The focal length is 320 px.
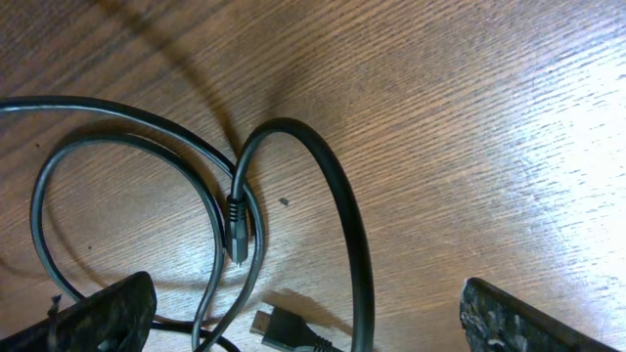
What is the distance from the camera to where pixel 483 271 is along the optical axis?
0.162 m

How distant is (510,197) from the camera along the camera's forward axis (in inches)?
5.54

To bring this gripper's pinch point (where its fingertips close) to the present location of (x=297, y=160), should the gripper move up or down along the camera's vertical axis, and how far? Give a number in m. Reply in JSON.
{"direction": "up", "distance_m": 0.042}

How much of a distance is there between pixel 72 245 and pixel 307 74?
19.9cm

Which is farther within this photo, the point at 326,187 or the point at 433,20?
the point at 326,187

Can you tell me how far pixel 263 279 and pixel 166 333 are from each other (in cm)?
11.1

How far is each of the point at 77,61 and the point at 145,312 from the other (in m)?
0.126

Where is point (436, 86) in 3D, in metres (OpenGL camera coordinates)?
(0.050, 0.035, -0.125)

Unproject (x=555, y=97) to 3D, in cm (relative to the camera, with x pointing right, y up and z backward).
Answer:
(9.3, 2.9, -11.9)

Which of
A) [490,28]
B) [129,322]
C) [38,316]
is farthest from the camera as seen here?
[38,316]

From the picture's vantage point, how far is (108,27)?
0.453 feet

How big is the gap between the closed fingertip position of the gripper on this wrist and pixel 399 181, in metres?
0.074

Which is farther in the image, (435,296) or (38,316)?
(38,316)

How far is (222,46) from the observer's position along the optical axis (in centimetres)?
13.3

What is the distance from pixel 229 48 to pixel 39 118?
11.8 centimetres

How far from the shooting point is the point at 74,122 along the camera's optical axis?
6.48 inches

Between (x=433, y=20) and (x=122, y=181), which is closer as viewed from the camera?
(x=433, y=20)

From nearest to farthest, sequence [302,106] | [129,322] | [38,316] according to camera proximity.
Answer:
[129,322]
[302,106]
[38,316]

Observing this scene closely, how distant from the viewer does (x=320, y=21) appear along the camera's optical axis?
0.121 meters

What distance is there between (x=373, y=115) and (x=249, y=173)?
0.067m

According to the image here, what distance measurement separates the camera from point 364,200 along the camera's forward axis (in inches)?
6.10

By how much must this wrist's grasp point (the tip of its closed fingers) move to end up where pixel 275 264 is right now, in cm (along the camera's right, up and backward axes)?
(-2.0, -1.7, -9.1)

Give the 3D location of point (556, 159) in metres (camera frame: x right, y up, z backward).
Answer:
(0.101, 0.006, -0.130)

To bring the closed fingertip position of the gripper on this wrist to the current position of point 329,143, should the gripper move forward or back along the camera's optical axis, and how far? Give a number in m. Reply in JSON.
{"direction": "forward", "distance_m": 0.049}

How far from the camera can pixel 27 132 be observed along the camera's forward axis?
6.83 inches

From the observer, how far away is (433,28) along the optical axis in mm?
116

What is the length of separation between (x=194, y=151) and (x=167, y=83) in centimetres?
3.4
